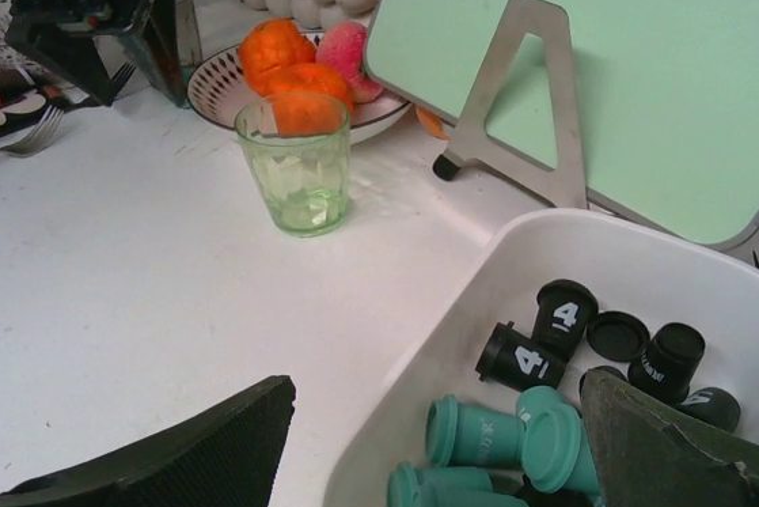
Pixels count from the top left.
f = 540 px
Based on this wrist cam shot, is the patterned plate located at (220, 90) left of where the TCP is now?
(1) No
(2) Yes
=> 2
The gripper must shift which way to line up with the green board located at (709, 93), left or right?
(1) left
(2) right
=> 2
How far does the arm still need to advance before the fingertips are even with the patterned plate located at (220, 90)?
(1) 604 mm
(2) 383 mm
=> 2
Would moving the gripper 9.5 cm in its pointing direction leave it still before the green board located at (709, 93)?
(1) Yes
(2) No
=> 1
